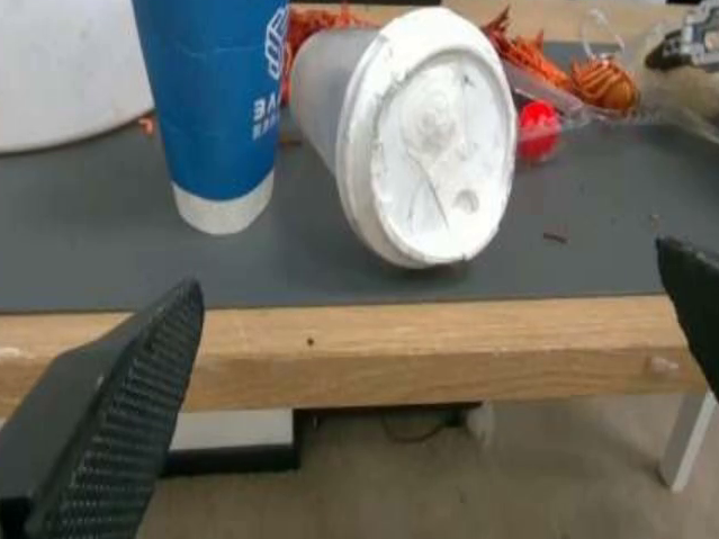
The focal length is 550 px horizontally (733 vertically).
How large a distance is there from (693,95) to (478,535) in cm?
83.1

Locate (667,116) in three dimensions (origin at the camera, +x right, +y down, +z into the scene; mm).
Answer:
(234, -87, 398)

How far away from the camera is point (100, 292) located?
0.784 feet

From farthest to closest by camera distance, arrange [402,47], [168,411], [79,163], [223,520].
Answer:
[223,520] > [79,163] > [402,47] > [168,411]

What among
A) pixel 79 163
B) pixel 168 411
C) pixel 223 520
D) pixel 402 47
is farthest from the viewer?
pixel 223 520

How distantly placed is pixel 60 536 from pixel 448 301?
7.20 inches

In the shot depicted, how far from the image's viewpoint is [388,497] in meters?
1.141

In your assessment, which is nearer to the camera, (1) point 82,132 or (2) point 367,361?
(2) point 367,361

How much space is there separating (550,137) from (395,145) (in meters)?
0.167

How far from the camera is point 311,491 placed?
1145 millimetres

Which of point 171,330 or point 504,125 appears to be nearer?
point 171,330

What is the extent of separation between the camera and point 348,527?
3.580 ft

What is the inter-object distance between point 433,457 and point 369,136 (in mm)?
1080

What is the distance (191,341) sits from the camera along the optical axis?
11.3cm

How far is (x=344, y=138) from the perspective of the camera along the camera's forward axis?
20.7 centimetres

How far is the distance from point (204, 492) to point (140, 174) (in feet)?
3.037

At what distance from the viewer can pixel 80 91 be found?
1.068ft

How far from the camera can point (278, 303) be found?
0.235 meters

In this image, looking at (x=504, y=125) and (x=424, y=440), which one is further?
(x=424, y=440)

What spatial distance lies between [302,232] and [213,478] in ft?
3.240

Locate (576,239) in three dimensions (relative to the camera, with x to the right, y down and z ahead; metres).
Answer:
(0.111, -0.012, 0.275)

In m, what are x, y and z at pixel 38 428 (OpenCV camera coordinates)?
(-0.044, 0.016, 0.077)

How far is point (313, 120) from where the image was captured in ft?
0.884
